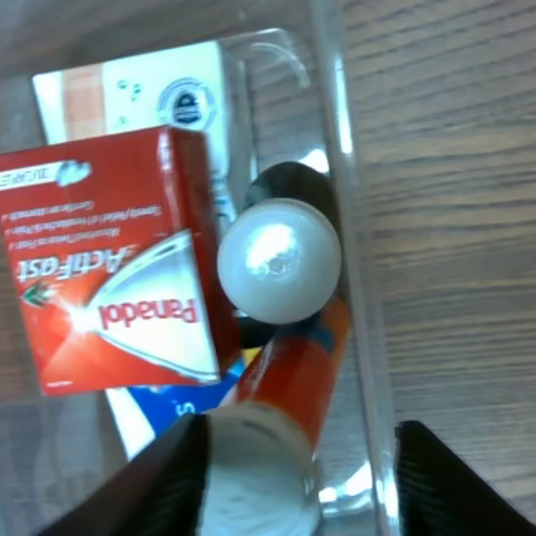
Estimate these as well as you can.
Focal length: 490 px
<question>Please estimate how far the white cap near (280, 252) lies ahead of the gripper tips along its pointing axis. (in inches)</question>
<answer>1.2 in.</answer>
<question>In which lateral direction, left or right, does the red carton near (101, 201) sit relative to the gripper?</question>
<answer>Left.</answer>
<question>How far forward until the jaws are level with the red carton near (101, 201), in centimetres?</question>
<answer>8.0 cm.</answer>
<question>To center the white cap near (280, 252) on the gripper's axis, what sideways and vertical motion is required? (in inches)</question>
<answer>0.2 in left / 1.0 in up.</answer>
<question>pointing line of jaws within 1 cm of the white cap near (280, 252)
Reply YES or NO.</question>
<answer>NO.</answer>
